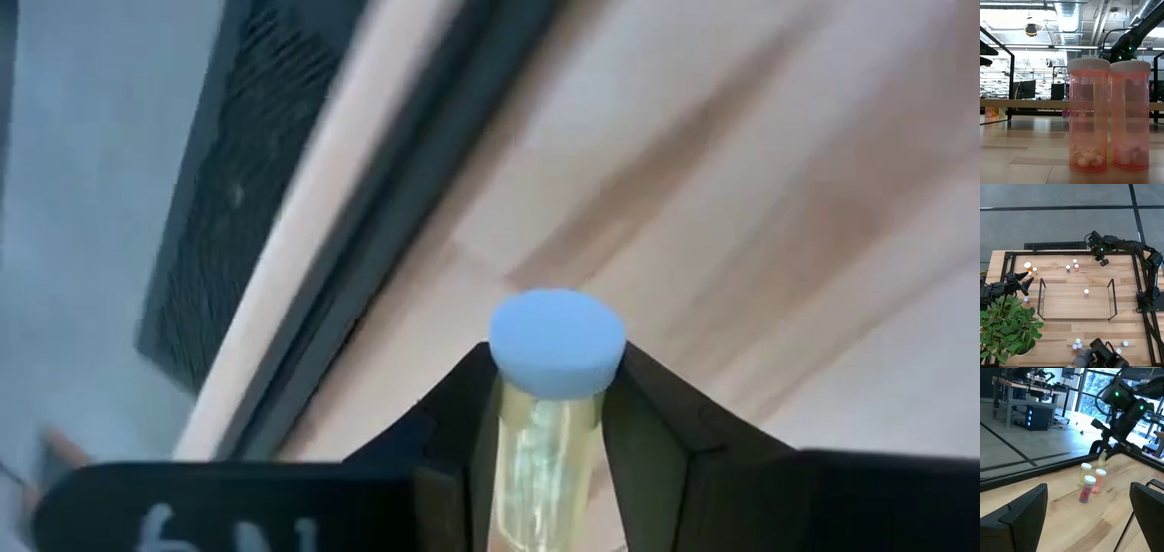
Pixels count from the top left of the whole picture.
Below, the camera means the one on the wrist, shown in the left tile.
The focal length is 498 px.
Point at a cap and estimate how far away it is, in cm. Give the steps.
Pixel: (557, 341)
Endpoints: (489, 343), (623, 343)
Span in the image = 623 − 489 = 134 px
Real span ≈ 2.5 cm
Distance from the camera = focal length × real span / span in the image = 498 × 2.5 / 134 = 9.3 cm
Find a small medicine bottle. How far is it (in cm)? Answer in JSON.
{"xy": [539, 451], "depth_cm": 9.9}
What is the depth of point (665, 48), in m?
0.12
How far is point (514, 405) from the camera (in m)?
0.09
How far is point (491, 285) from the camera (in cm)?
16.7
